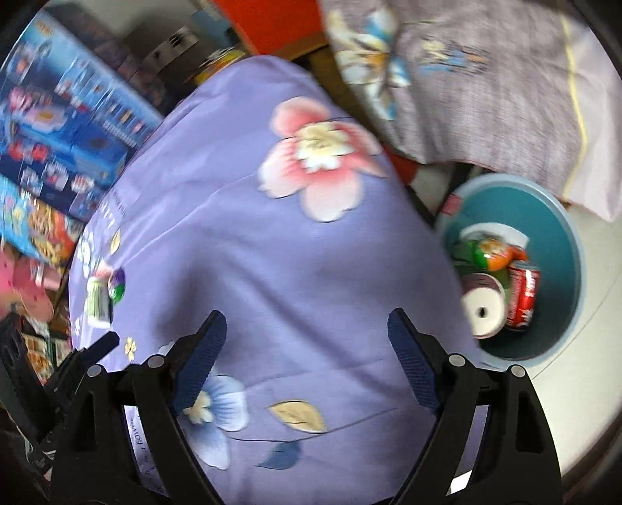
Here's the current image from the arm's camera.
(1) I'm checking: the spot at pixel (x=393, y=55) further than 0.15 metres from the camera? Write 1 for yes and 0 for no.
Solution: 1
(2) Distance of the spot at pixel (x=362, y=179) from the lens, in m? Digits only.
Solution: 0.201
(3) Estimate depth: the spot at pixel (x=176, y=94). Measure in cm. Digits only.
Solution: 48.0
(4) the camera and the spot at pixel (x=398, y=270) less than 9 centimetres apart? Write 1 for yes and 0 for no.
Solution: 0
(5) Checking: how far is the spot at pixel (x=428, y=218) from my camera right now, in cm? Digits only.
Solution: 64.6
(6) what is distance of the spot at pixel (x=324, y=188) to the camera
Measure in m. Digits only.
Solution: 0.221
